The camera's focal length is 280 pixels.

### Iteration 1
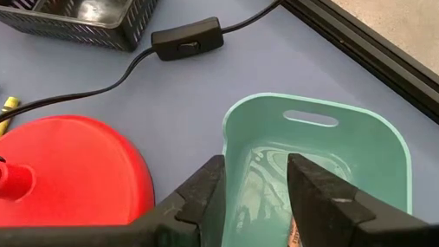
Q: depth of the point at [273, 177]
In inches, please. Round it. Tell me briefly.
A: Somewhere near 8 inches.
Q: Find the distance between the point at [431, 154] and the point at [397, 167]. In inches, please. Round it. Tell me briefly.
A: approx 3 inches
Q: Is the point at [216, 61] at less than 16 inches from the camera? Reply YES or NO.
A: YES
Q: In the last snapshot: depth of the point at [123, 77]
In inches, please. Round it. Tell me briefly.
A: I'd say 10 inches.

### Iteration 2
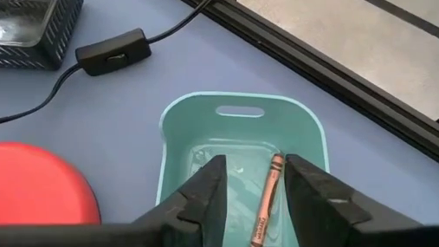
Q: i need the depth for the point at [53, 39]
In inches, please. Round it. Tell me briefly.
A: Approximately 9 inches.
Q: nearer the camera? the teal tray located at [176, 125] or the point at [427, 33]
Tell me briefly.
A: The closer one is the teal tray located at [176, 125].
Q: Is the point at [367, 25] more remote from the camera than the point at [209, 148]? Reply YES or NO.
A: YES
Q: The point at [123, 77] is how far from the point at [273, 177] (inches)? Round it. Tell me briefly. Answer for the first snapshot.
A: Approximately 6 inches.

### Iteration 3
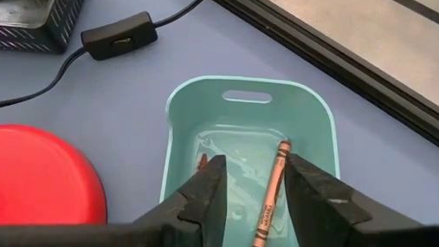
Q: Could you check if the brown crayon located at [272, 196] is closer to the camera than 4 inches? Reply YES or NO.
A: NO
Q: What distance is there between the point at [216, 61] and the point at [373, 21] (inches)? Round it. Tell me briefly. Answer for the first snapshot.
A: Somewhere around 48 inches.
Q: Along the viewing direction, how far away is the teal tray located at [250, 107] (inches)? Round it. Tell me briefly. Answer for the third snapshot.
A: I'd estimate 8 inches.
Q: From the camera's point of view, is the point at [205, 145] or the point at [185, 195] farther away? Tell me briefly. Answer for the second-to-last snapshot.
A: I'd go with the point at [205, 145].
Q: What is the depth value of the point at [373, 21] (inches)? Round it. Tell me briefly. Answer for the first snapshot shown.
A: 47 inches, roughly.
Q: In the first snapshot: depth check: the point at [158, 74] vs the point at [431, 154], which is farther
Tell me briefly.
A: The point at [158, 74] is the farther one.
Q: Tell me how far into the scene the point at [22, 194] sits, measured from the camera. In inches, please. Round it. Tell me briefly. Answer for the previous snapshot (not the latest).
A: 8 inches or so.
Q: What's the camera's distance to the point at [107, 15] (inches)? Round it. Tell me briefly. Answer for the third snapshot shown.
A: The camera is 11 inches from the point at [107, 15].
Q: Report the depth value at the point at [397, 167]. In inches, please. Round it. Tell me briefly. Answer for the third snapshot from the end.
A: The camera is 6 inches from the point at [397, 167].
